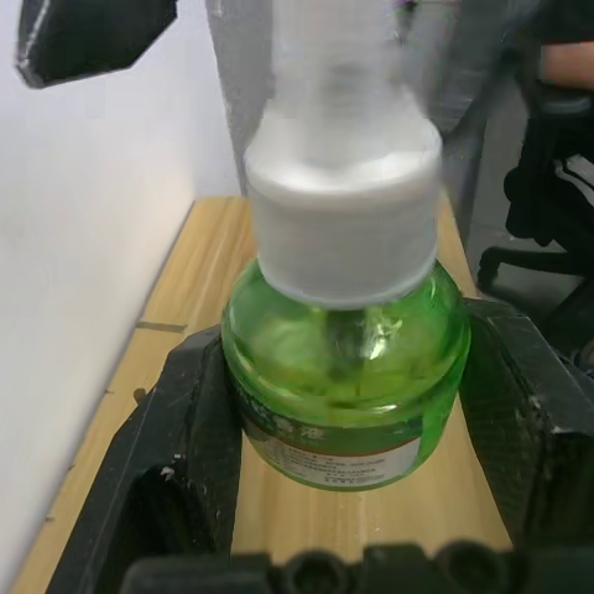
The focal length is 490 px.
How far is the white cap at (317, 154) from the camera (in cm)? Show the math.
Physical span ≈ 2.5 cm
Endpoints: (246, 154), (439, 154)
Apparent span = 439 - 246 = 193 px
Distance = focal length * physical span / apparent span = 490 * 2.5 / 193 = 6.3 cm
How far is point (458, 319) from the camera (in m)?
0.08
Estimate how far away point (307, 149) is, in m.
0.06
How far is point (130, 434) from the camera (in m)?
0.07
